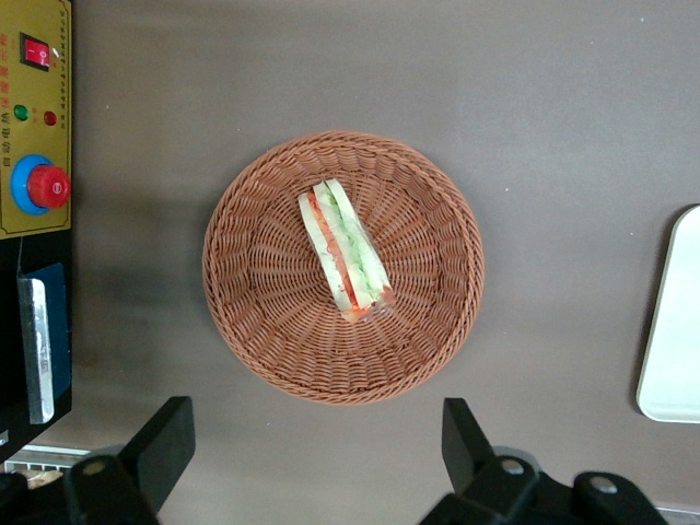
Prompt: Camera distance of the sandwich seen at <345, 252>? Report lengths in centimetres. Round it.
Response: 41 centimetres.

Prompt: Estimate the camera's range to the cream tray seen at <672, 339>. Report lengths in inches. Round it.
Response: 19 inches.

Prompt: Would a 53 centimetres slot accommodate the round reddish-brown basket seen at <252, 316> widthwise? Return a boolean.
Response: True

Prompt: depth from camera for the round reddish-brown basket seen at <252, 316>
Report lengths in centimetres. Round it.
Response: 49 centimetres.

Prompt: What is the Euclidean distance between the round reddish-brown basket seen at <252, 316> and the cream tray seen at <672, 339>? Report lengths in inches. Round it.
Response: 19 inches.

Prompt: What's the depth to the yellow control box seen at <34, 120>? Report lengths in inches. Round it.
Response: 16 inches.

